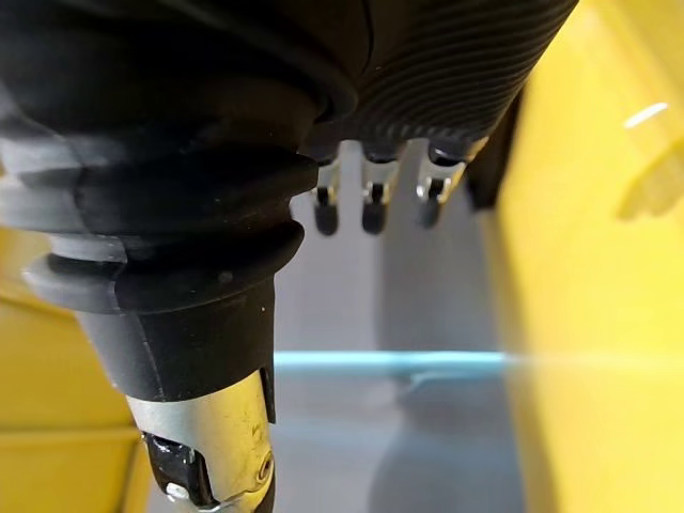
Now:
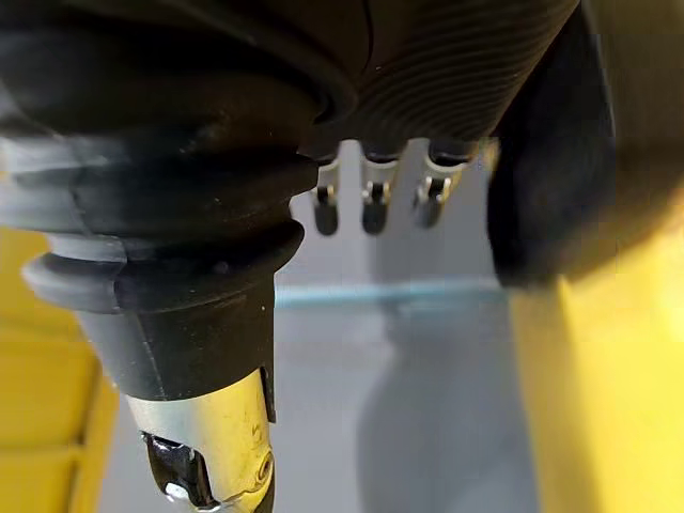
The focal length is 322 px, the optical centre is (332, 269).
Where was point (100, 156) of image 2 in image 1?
on the gripper
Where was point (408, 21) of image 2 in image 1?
on the gripper
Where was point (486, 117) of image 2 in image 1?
on the gripper
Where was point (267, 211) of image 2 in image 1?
on the gripper
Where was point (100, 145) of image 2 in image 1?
on the gripper
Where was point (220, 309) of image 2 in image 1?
on the gripper
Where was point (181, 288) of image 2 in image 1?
on the gripper
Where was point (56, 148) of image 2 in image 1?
on the gripper
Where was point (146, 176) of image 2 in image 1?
on the gripper
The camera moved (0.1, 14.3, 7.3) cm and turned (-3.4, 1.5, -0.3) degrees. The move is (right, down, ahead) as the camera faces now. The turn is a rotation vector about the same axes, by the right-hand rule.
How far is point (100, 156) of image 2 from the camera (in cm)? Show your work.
Match in image 1: it moves with the camera, so can't triangulate
Depth by eye ≈ 4.7 cm
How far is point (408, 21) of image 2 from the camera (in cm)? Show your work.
Match in image 1: it moves with the camera, so can't triangulate
Depth by eye ≈ 5.3 cm
